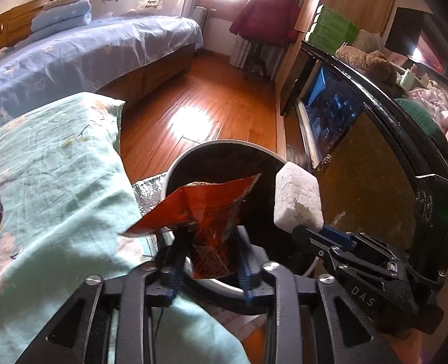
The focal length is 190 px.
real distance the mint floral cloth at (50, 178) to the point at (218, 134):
96 centimetres.
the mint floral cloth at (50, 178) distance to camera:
13 centimetres.
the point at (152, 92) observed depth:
112 centimetres.
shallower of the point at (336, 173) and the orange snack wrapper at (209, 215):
The orange snack wrapper at (209, 215).
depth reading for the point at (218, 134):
104 centimetres.
